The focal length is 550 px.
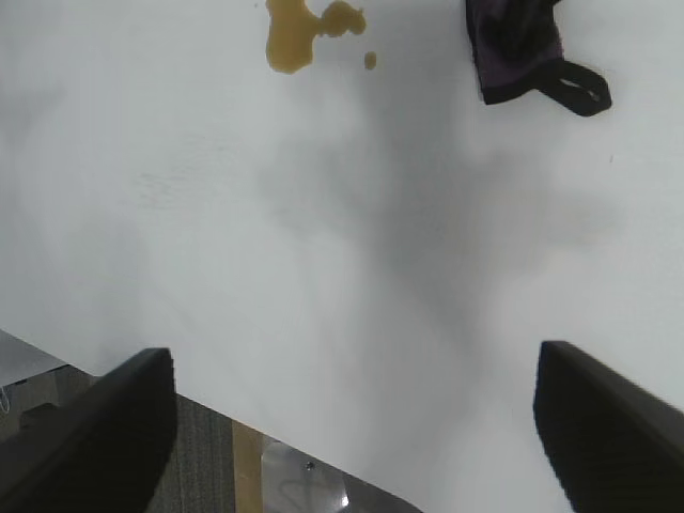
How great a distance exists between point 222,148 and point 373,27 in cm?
14.0

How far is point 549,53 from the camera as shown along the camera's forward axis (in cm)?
24.8

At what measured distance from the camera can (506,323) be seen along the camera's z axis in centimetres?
29.3

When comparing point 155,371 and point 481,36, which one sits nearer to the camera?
point 155,371

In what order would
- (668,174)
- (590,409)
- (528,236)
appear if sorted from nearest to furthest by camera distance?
(590,409), (668,174), (528,236)

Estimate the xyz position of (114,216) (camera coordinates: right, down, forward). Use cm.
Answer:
(-19.5, -2.3, 46.6)

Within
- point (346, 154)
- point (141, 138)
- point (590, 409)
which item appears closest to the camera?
point (590, 409)

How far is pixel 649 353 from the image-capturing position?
258 mm

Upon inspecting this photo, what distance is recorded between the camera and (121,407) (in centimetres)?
9.5

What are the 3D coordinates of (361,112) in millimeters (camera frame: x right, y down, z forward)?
(10, -77, 323)

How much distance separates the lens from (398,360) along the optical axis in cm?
33.3

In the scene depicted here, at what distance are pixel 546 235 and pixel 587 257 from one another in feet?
0.07

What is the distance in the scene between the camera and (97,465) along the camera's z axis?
87mm

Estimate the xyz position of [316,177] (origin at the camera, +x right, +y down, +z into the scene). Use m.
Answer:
(-0.018, -0.042, 0.347)

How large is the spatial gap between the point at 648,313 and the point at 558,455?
0.17m

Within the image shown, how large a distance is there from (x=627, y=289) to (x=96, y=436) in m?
0.24

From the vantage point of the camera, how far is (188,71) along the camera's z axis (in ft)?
1.30

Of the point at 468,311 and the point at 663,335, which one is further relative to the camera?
the point at 468,311

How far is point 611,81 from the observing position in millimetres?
250

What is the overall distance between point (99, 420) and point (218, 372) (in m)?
0.34

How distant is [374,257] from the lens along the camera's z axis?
0.33m

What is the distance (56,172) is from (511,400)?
437mm

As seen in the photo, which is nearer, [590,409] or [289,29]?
[590,409]
